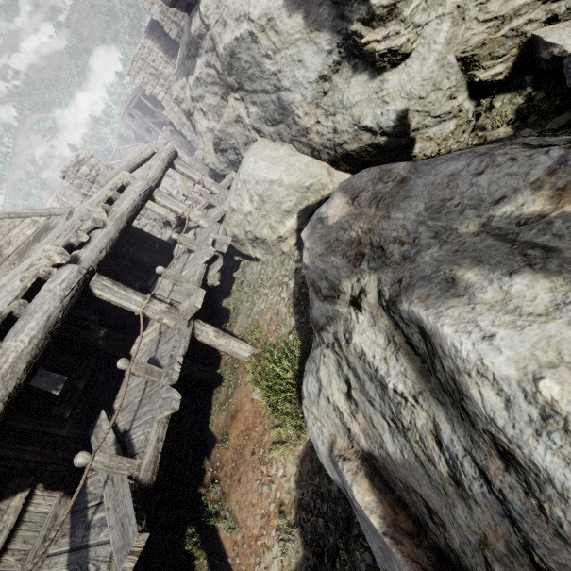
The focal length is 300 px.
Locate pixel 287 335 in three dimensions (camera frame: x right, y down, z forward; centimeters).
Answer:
(4, 118, 708)

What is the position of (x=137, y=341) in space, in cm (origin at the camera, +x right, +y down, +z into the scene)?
(-365, 138, 744)

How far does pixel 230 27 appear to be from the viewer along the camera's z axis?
767 cm

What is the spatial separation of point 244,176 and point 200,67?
460 cm

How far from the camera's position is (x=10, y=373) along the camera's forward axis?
165 inches

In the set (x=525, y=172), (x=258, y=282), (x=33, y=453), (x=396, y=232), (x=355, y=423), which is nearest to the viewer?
(x=525, y=172)

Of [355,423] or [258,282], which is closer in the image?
[355,423]

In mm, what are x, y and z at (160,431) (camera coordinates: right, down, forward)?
(-2019, 2377, 4867)

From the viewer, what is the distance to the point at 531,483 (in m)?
1.13

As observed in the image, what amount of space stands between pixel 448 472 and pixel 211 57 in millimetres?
11150

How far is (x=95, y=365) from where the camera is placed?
276 inches

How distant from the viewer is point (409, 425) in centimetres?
191

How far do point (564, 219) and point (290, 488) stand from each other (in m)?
5.32

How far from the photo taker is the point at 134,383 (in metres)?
6.34

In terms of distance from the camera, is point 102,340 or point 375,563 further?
point 102,340

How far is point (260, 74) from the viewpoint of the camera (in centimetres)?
788

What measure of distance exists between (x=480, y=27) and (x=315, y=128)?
3497mm

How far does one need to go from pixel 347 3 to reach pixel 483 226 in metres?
6.29

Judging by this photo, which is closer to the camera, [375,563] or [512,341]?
[512,341]

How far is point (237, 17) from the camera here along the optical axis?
738 cm

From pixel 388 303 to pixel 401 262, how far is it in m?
0.35

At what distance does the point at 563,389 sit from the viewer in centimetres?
101

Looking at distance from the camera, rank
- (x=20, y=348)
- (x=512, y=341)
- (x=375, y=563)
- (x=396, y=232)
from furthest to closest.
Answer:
(x=20, y=348) → (x=375, y=563) → (x=396, y=232) → (x=512, y=341)
